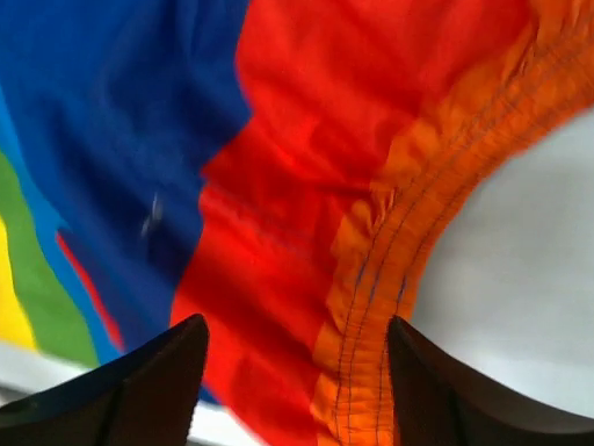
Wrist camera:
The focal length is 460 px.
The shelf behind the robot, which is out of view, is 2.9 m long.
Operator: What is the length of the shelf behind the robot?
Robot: The shelf behind the robot is 2.9 m long.
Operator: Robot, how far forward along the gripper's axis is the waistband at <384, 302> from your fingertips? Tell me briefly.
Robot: Around 3.4 cm forward.
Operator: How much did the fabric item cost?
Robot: Can't tell from the photo.
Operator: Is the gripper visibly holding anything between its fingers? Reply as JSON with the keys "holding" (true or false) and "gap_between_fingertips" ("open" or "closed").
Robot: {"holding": false, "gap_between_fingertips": "open"}
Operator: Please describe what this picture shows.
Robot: Two dark gripper fingers reach in from the bottom edge toward a brightly colored piece of fabric with a gathered, stitched band, lying on a pale surface.
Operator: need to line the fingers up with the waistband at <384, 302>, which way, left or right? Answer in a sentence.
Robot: The answer is right.
